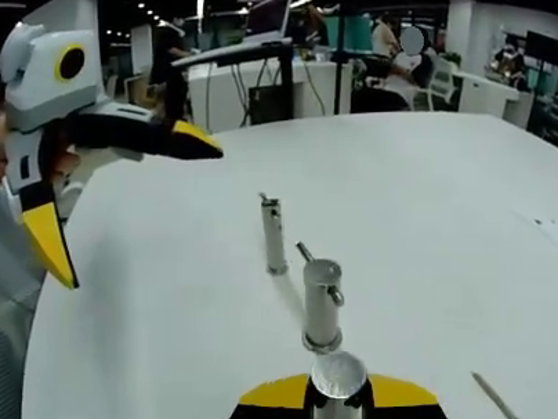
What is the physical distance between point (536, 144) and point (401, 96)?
1.765 meters

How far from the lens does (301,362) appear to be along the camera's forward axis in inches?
6.42

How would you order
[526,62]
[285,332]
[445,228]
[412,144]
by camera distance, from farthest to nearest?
1. [526,62]
2. [412,144]
3. [445,228]
4. [285,332]

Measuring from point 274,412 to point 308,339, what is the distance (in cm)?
10.6

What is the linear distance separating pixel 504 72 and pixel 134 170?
4601mm

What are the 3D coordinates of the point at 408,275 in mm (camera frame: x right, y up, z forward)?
(104, -53, 217)

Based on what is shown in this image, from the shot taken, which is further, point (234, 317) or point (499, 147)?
point (499, 147)

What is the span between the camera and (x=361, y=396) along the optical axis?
9.1 cm

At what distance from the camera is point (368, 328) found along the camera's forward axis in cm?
18.0

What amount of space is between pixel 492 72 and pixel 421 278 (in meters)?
4.683

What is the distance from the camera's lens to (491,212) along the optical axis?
289mm

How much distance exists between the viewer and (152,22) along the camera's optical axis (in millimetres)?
3986

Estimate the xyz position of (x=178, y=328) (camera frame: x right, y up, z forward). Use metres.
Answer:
(-0.075, -0.083, 0.192)

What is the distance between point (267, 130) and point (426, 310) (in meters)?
0.451

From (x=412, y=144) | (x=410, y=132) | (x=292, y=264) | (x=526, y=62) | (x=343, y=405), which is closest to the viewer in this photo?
(x=343, y=405)

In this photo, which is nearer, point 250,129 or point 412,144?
point 412,144

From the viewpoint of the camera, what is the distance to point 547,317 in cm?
15.4

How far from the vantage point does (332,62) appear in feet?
6.175

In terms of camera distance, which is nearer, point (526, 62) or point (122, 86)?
point (526, 62)

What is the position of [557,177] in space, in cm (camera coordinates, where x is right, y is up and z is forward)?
(55.0, 9.0, 38.9)

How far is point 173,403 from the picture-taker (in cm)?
14.2

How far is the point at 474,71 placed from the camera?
4.178 m

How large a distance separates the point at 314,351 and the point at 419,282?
104 mm
